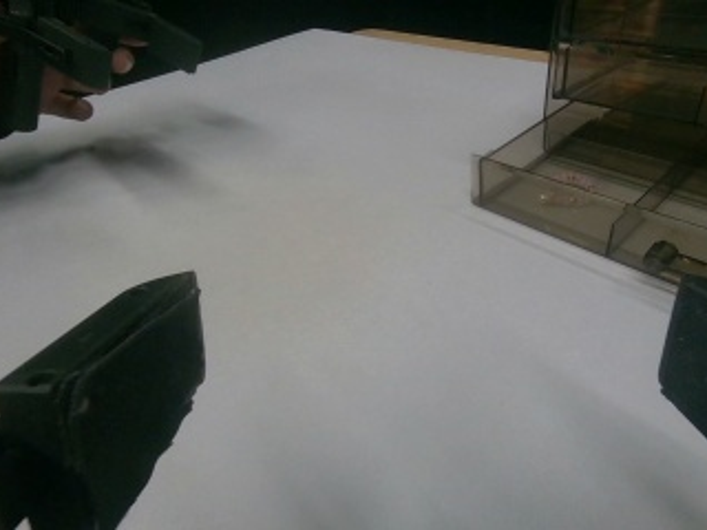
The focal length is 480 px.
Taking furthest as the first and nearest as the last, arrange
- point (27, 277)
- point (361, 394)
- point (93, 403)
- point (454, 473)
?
point (27, 277), point (361, 394), point (454, 473), point (93, 403)

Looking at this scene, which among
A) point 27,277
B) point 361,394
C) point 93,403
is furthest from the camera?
point 27,277

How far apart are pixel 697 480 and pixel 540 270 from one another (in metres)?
0.103

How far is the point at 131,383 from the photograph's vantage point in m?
0.070

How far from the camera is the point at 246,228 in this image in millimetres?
282

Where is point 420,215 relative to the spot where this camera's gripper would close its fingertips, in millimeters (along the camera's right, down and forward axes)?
(22, -34, 155)

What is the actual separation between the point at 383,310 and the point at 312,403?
0.174 ft

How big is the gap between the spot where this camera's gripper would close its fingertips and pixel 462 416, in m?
0.073

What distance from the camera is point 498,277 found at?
0.712 ft

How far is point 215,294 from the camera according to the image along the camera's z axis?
237 millimetres

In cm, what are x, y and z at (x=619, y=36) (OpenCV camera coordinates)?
(13.5, -11.6, 23.5)

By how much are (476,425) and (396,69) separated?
40.7 centimetres

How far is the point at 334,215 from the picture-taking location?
280 mm

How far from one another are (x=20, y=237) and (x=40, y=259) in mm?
41

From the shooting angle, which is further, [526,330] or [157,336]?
[526,330]

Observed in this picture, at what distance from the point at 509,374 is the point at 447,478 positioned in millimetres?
47

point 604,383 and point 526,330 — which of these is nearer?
point 604,383

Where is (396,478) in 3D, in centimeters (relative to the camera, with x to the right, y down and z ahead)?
(1.4, 6.7, 15.1)

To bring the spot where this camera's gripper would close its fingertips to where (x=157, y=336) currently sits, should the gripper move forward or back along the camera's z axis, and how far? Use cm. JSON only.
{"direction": "back", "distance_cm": 3.5}

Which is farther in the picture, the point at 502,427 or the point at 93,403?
the point at 502,427

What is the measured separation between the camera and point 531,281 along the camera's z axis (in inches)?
8.31

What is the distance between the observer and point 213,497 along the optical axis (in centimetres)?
15.6

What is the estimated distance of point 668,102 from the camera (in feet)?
0.759

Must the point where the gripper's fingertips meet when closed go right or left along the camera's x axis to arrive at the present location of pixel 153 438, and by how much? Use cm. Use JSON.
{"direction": "left", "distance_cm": 4.6}

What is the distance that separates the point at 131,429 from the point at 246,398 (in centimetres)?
11.8

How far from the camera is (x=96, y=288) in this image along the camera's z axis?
0.840 feet

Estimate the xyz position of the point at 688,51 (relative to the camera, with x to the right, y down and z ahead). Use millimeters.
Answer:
(157, -100, 215)
